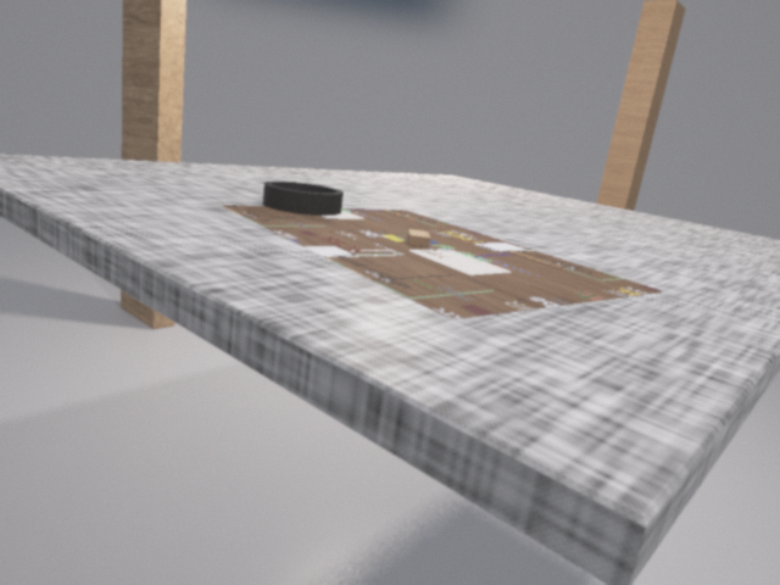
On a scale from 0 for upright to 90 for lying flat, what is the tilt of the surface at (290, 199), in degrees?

0

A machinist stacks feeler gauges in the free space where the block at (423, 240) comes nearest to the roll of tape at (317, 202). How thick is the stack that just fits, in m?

0.114

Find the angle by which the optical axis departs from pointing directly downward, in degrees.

74

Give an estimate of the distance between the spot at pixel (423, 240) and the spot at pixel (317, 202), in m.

0.147

